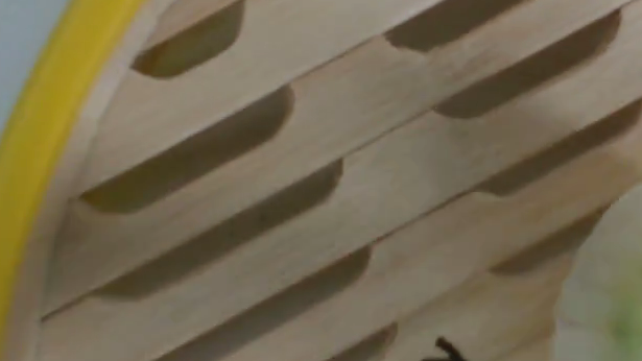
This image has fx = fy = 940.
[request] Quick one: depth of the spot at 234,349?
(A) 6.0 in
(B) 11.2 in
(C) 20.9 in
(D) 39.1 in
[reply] A
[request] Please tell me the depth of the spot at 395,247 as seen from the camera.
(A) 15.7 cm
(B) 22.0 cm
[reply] A
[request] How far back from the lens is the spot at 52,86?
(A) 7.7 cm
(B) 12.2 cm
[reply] B
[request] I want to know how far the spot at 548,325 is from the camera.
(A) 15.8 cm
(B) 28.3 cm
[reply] A
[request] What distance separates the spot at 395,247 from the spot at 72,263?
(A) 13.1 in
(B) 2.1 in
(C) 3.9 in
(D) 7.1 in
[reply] B
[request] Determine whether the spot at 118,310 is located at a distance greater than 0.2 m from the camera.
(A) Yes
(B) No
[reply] B
